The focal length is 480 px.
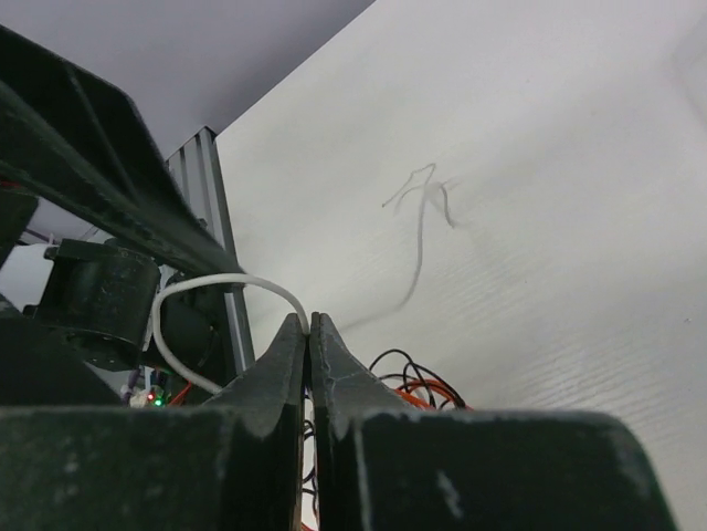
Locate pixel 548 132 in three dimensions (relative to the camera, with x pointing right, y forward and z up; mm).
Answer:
(133, 339, 91)

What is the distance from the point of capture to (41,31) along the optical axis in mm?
473

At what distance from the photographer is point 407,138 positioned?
407 mm

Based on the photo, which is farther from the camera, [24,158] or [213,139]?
[213,139]

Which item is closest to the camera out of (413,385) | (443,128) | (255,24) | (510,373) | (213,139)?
(510,373)

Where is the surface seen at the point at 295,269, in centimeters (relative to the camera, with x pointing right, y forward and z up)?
(-5.1, 41.4, -0.3)

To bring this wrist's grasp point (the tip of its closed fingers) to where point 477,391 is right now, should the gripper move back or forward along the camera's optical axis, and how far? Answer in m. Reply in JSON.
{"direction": "forward", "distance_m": 0.142}

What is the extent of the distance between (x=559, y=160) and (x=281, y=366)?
28.7 centimetres

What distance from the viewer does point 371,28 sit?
1.638 feet

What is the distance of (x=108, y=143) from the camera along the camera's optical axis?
5.05 inches

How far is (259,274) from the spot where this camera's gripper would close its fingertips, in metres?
0.30

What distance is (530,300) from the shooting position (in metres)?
0.30

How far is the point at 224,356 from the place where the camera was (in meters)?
0.41

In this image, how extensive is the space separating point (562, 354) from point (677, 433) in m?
0.06

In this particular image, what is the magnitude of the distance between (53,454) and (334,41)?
0.56 meters

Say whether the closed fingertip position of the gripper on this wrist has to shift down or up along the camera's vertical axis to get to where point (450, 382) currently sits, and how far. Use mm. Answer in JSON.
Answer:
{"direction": "down", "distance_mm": 55}

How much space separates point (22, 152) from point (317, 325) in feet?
0.27

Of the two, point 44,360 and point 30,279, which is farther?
point 30,279

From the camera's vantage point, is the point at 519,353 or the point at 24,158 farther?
the point at 519,353

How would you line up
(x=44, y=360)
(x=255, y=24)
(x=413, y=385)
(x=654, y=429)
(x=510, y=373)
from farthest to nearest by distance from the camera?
(x=255, y=24) → (x=413, y=385) → (x=510, y=373) → (x=654, y=429) → (x=44, y=360)

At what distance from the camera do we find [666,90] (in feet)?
1.01

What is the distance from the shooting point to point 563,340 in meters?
0.28

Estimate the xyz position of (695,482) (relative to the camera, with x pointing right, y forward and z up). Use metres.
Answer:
(0.152, 0.225, -0.097)

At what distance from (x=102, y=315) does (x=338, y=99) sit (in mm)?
307

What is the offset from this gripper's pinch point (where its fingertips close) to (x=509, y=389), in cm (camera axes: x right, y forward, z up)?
(10.4, 13.3, -5.4)

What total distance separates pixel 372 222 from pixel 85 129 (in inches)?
10.98

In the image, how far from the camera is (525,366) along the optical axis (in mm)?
283
